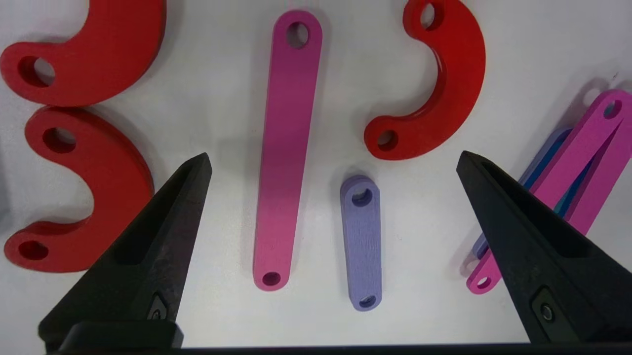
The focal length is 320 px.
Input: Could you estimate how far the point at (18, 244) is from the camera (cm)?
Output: 12.3 cm.
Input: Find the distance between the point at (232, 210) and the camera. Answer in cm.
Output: 14.4 cm.
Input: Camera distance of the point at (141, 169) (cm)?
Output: 12.2 cm.
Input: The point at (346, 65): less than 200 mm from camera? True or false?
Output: True.
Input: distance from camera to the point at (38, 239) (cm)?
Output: 12.4 cm.
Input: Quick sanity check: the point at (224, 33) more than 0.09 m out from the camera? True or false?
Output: True.
